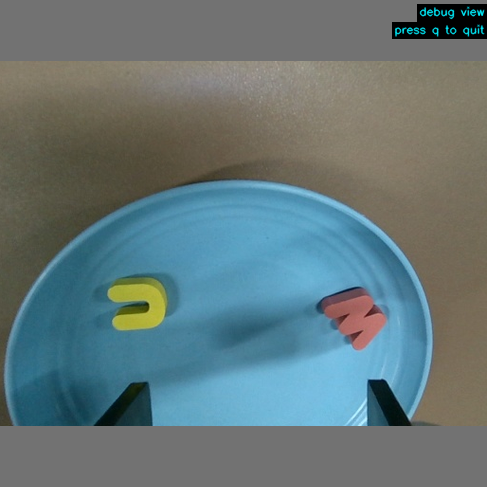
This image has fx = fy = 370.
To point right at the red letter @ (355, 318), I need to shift 1.9 inches right and 0.9 inches up.
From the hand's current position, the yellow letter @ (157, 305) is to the left.
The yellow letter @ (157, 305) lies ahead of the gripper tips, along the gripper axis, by 0.3 inches.
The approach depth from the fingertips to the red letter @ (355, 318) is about 1.1 inches.
